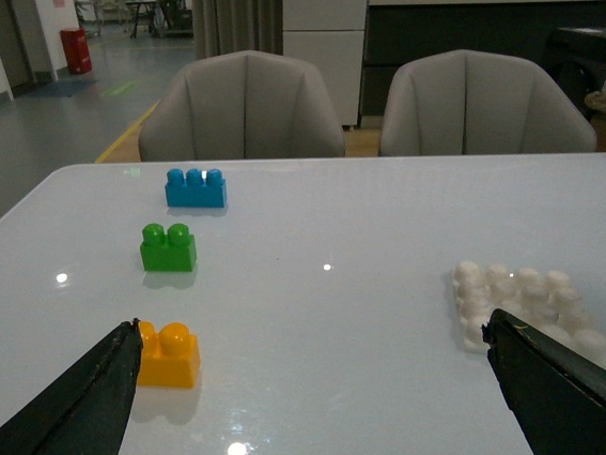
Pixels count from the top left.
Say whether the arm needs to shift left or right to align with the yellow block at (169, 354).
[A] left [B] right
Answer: [A]
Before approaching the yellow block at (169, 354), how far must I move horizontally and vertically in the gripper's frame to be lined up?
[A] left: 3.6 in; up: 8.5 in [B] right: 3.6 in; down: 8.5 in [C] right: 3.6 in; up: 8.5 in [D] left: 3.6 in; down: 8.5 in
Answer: [D]
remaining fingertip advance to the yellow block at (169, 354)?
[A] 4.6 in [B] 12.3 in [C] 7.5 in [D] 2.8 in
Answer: [C]
